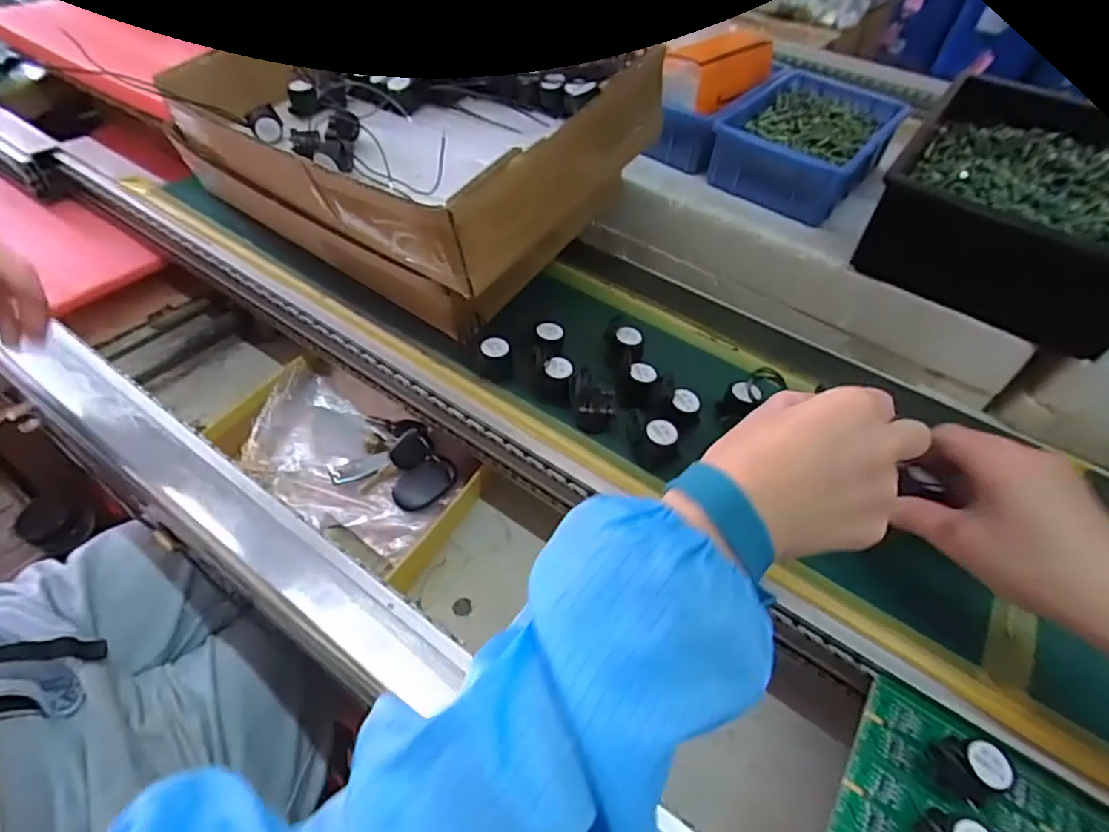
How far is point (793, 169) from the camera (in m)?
0.563
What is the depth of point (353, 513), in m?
0.500
